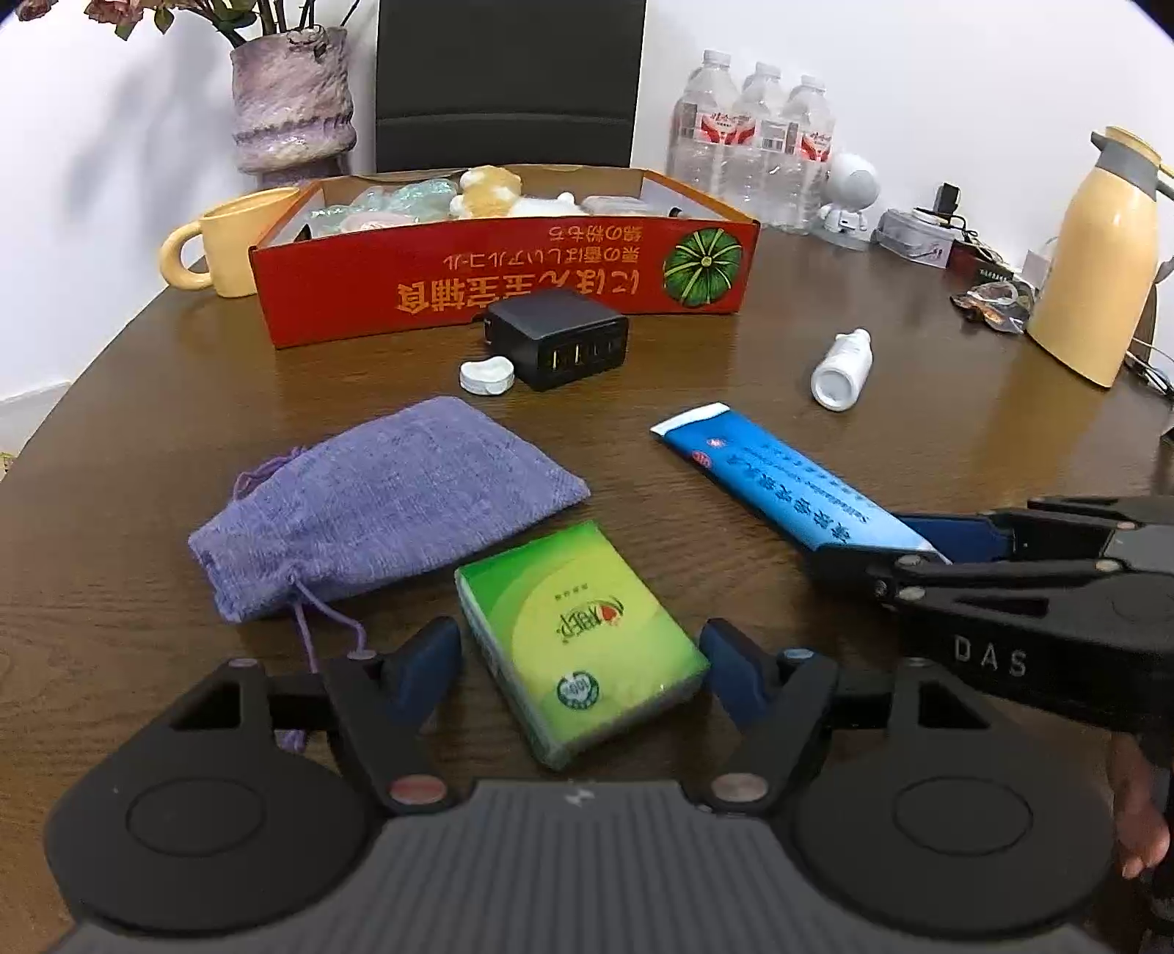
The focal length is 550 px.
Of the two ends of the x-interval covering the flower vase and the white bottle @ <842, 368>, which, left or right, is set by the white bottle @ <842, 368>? Right
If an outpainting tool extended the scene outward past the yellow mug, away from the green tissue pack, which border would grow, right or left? Left
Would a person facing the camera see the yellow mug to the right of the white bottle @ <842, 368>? Yes
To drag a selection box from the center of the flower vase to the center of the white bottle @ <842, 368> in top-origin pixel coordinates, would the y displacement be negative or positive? Positive
